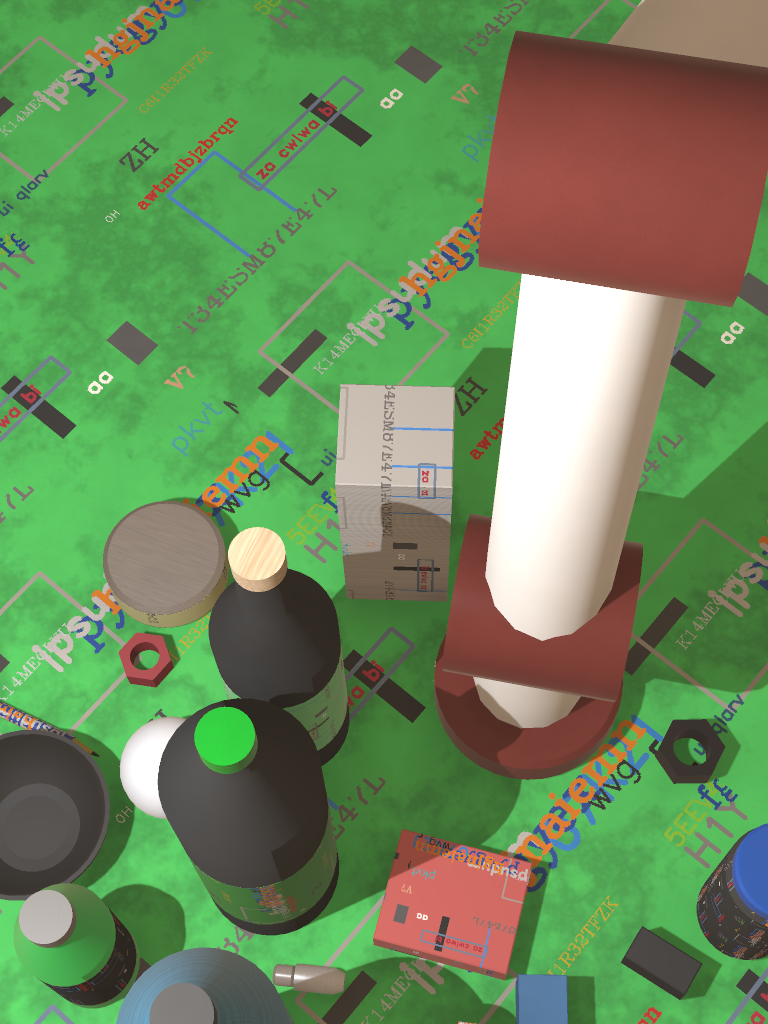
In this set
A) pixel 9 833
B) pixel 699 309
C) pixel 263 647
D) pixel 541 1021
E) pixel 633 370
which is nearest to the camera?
pixel 633 370

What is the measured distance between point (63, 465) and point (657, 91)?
69.9cm

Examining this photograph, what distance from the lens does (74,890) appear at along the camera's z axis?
1004 mm

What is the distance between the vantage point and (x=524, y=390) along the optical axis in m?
0.80

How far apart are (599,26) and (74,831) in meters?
0.77

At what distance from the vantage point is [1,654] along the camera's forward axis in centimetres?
119.4

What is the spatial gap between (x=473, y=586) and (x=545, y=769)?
199 millimetres

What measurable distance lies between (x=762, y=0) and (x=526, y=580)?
1.067 feet

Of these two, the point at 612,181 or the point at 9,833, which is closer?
the point at 612,181

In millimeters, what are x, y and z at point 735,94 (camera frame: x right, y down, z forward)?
(133, -159, 651)

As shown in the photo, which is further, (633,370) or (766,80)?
(633,370)

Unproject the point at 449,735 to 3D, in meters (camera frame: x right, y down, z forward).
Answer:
(0.044, 0.151, 1.155)

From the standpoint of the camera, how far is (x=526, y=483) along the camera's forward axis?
0.85 m

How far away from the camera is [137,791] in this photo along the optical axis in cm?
109.9

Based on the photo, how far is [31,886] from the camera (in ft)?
3.65

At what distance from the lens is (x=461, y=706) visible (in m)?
1.14

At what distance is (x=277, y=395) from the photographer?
1271mm

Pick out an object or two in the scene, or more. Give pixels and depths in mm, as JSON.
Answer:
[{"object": "nut", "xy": [140, 646], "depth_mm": 1183}, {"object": "bottle", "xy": [252, 813], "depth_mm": 881}]
